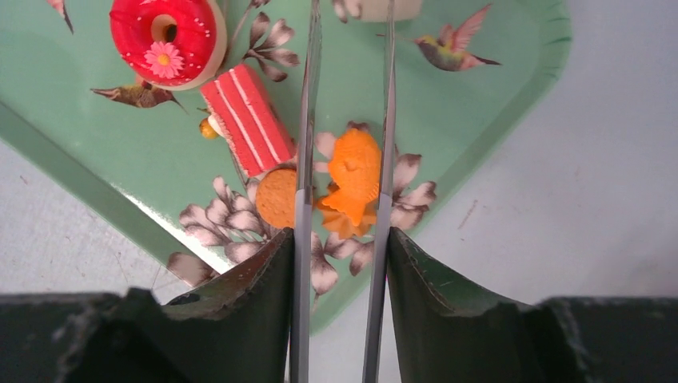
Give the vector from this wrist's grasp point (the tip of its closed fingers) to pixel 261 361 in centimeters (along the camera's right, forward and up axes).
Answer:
(-2.0, -6.2, -2.5)

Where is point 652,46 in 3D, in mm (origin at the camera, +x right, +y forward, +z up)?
(210, 231, 99)

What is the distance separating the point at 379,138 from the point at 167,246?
0.177m

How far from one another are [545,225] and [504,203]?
1.46 inches

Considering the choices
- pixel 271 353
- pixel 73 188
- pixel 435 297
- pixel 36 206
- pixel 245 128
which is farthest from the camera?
pixel 36 206

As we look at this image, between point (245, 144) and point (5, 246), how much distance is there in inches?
8.91

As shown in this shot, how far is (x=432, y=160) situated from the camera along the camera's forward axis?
0.245 meters

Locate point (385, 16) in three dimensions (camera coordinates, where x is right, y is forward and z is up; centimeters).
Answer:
(2.9, 22.8, 11.7)

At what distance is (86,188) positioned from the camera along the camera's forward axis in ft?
0.811

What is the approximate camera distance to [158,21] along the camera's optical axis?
0.682 ft

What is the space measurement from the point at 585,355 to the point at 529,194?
250 mm

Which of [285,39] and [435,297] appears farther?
[285,39]

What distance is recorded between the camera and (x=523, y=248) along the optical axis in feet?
0.853

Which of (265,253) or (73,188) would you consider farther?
(73,188)

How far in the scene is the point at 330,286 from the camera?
0.266 metres

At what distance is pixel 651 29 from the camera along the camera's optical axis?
22.9cm

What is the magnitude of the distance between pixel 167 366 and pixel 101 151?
259mm

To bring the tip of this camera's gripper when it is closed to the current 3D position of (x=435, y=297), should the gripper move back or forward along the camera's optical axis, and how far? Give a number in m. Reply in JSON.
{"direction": "back", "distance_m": 0.074}

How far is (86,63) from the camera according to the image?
0.239m

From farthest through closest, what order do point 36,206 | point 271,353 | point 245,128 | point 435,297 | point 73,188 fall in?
1. point 36,206
2. point 73,188
3. point 245,128
4. point 271,353
5. point 435,297

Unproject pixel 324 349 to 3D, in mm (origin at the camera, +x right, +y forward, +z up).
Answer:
(-15, 279, -128)

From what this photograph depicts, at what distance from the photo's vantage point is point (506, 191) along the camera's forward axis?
25.2 centimetres

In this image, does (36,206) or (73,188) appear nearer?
(73,188)

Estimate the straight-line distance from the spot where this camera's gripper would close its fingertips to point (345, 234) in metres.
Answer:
0.104

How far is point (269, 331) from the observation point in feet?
0.312

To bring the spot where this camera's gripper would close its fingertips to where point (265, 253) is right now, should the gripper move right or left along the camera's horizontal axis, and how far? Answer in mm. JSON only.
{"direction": "left", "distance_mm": 24}

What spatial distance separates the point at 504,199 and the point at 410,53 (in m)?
0.126
